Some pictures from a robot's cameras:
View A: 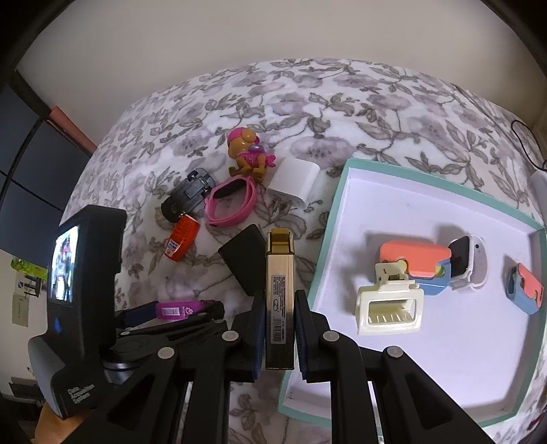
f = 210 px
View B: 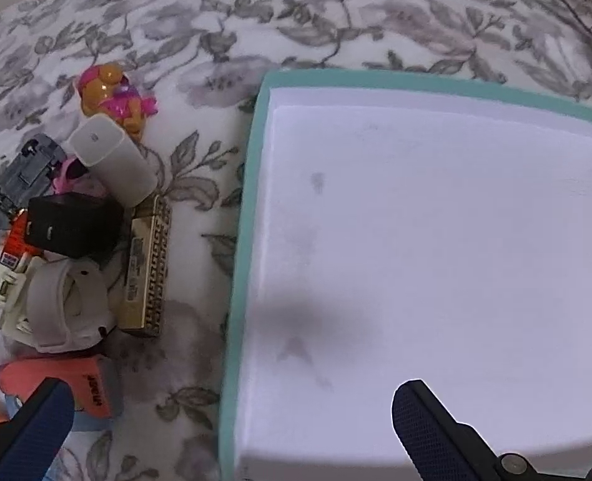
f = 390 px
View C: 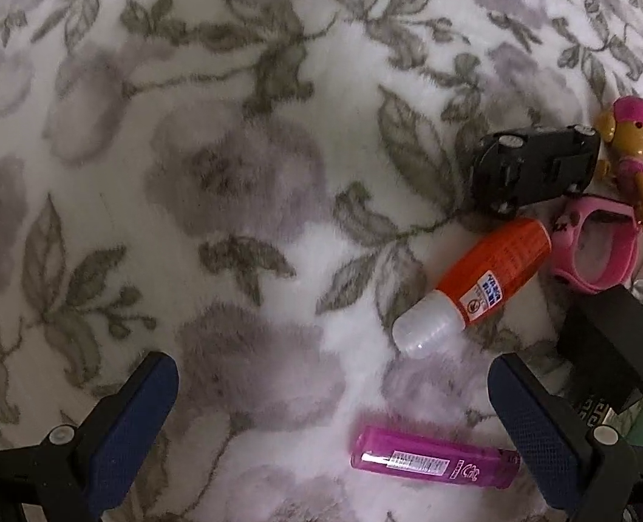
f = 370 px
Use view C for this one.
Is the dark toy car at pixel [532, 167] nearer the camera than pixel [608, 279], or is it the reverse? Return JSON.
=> {"value": "dark toy car at pixel [532, 167]"}
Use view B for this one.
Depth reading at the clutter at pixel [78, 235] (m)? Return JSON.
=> {"value_m": 0.173}
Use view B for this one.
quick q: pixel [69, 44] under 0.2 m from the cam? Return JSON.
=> {"value": false}
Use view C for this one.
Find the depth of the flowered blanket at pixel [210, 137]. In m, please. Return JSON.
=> {"value_m": 0.141}
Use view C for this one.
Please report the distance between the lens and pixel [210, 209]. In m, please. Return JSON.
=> {"value_m": 0.139}
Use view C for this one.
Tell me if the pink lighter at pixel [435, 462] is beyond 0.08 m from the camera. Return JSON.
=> {"value": true}
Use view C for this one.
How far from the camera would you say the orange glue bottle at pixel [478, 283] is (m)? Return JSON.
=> {"value_m": 0.131}
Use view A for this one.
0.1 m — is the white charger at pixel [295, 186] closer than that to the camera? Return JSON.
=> {"value": false}
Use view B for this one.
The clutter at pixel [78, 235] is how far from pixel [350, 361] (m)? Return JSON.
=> {"value_m": 0.151}
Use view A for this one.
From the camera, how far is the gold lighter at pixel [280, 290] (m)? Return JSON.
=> {"value_m": 0.110}
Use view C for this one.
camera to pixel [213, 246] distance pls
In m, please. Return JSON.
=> {"value_m": 0.138}
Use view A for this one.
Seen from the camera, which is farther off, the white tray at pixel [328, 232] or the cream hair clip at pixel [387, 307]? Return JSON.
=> {"value": "white tray"}
